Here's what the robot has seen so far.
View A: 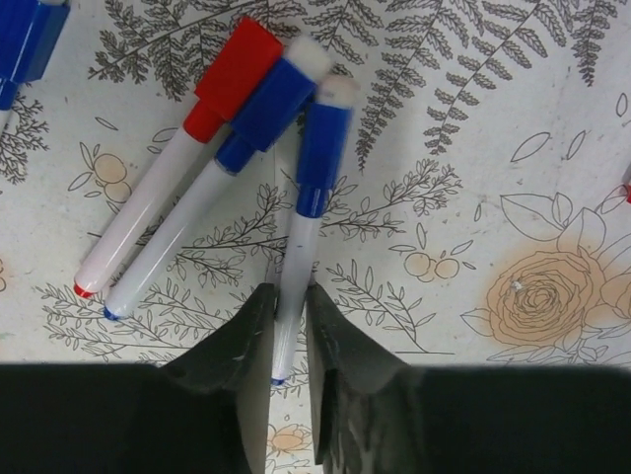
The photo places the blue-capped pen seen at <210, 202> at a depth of 0.13 m.
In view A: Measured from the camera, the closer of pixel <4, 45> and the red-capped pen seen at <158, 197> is pixel <4, 45>.
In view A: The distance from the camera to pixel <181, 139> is 0.12 m.
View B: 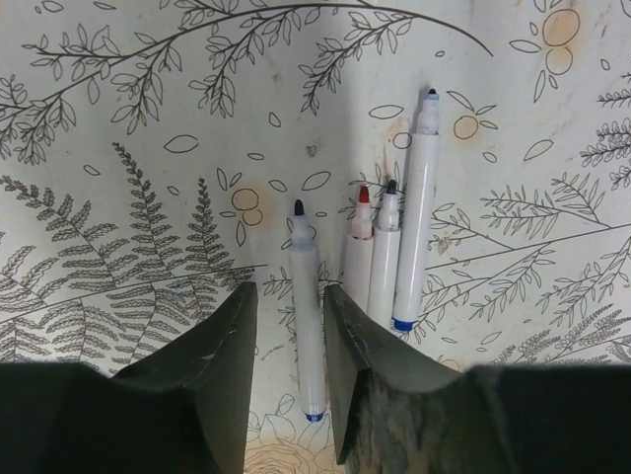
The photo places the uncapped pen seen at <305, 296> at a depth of 0.15 m.
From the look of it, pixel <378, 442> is 0.06 m from the camera.
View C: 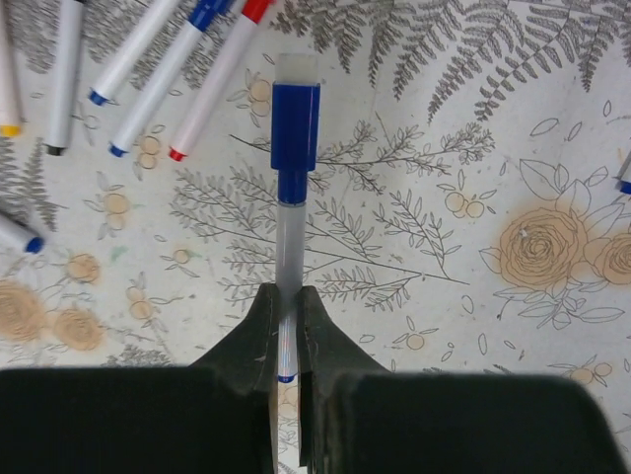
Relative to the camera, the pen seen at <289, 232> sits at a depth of 0.13 m.
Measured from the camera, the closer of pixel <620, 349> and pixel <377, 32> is pixel <377, 32>.
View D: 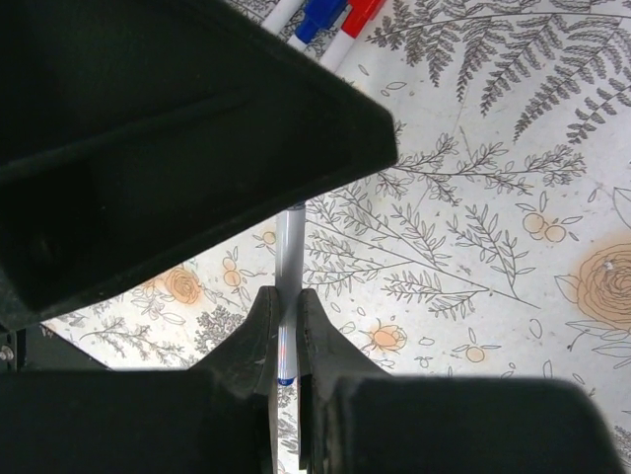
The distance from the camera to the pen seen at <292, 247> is 0.13 m.
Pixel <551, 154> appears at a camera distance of 0.19 m.
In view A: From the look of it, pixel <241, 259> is 0.15 m from the camera.
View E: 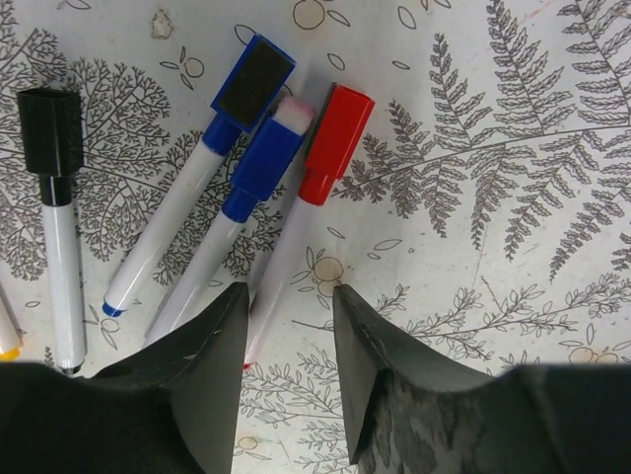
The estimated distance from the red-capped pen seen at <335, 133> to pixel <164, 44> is 0.05 m.
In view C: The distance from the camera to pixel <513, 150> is 0.20 m.
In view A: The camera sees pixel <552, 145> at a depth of 0.13 m.
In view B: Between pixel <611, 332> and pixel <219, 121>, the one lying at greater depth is pixel <611, 332>.
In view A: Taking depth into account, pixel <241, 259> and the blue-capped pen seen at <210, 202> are 0.02 m apart.
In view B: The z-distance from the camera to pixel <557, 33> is 0.14 m.
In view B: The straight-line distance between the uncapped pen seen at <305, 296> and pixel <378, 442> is 0.09 m.
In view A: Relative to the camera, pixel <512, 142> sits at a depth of 0.13 m.
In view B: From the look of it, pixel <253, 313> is 0.14 m from the camera.
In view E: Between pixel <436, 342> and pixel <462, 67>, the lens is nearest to pixel <462, 67>.
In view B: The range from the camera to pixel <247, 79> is 0.13 m.
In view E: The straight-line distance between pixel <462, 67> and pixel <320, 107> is 0.04 m.
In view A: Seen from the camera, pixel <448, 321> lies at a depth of 0.16 m.
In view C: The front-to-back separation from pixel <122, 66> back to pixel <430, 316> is 0.04 m.
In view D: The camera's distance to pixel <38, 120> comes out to 0.07 m.
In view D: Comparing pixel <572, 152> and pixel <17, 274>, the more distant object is pixel <572, 152>.
